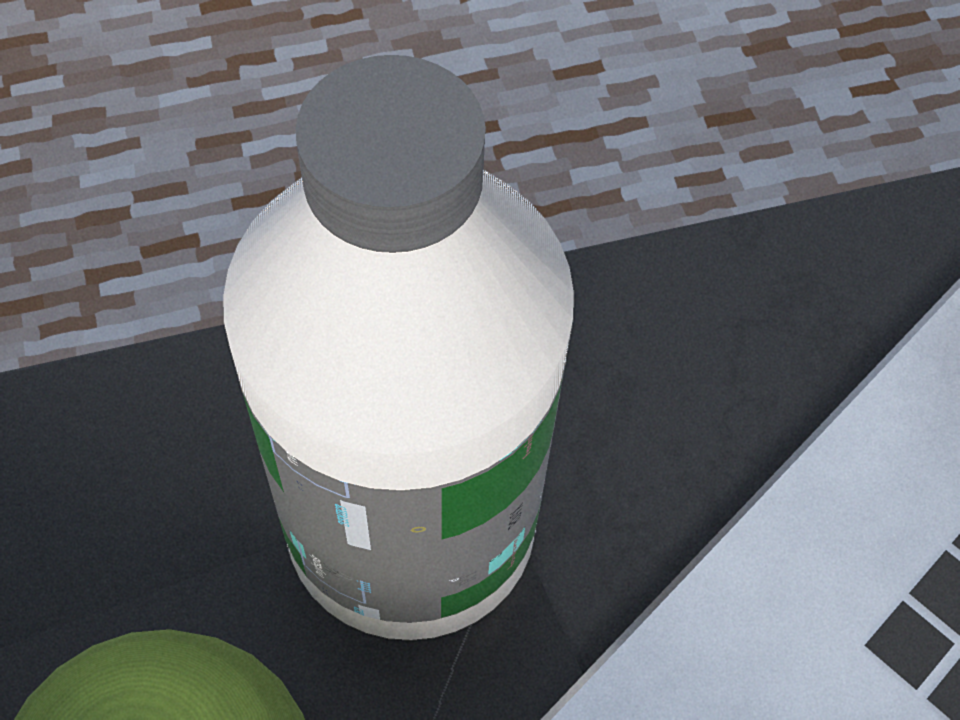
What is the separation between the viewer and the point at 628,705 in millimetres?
327

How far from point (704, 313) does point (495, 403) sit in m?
0.17

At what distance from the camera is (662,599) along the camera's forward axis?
1.116 ft

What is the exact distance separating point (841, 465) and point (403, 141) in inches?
7.61

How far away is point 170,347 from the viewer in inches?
15.14

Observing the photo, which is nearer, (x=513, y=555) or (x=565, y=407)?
(x=513, y=555)

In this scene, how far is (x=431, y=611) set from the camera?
1.069 feet

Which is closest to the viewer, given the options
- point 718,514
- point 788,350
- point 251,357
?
point 251,357

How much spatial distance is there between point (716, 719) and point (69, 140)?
1.02 m

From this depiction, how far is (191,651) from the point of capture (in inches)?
11.31

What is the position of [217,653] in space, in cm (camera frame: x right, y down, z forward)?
(-5.7, 6.3, 29.0)

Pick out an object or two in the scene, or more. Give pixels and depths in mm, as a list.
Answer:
- bottle [401,352]: 231 mm

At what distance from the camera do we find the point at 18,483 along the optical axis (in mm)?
364

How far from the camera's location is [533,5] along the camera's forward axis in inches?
50.89

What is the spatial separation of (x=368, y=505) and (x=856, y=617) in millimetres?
143

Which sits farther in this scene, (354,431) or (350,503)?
(350,503)

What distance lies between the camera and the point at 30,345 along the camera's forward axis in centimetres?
110.5

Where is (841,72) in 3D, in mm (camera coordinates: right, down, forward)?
(340, -270, 1264)
